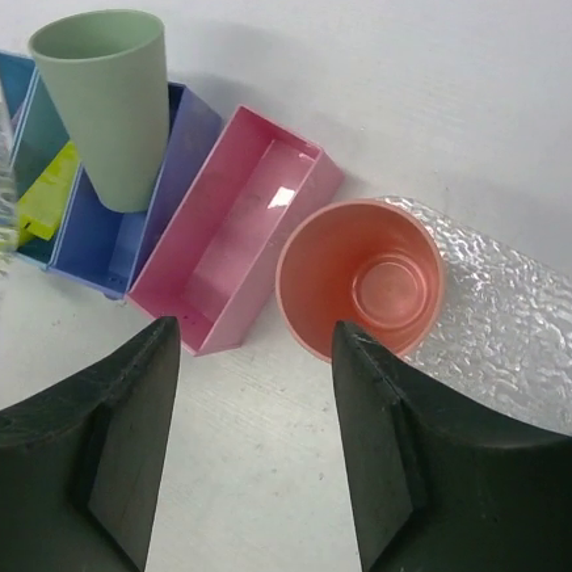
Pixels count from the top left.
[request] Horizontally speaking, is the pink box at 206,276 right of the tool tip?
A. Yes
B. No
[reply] B.
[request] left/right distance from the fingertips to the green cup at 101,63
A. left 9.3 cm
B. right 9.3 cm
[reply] A.
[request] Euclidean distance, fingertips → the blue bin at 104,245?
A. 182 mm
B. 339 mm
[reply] B.
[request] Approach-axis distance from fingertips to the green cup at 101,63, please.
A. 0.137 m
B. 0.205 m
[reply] B.
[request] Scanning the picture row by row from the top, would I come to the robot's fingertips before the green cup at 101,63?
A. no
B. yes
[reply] A.
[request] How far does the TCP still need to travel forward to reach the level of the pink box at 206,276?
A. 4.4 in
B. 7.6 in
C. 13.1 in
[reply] B.
